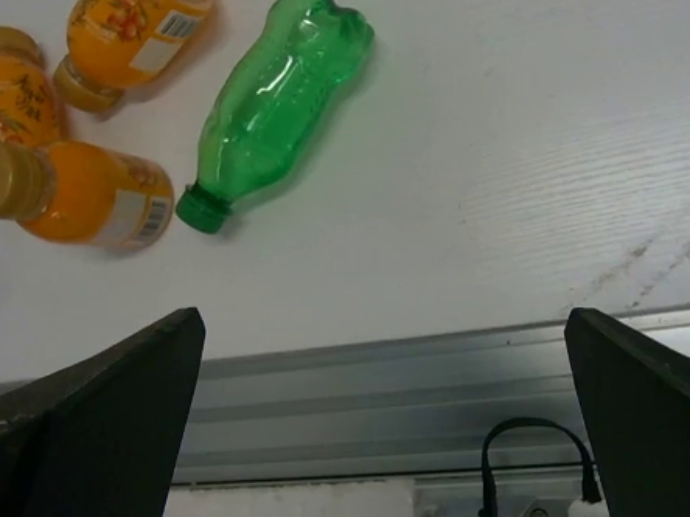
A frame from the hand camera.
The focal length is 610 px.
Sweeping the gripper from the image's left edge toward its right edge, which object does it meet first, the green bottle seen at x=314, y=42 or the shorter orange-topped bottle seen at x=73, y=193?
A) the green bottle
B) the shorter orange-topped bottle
B
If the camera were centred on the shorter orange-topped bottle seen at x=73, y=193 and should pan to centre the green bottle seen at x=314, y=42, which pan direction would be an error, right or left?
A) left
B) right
A
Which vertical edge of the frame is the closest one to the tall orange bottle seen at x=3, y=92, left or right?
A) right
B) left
B
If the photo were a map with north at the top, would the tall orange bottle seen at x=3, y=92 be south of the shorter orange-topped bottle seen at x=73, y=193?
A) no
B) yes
A
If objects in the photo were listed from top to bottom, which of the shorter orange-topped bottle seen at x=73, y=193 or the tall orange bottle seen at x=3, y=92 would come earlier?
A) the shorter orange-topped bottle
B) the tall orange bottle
B
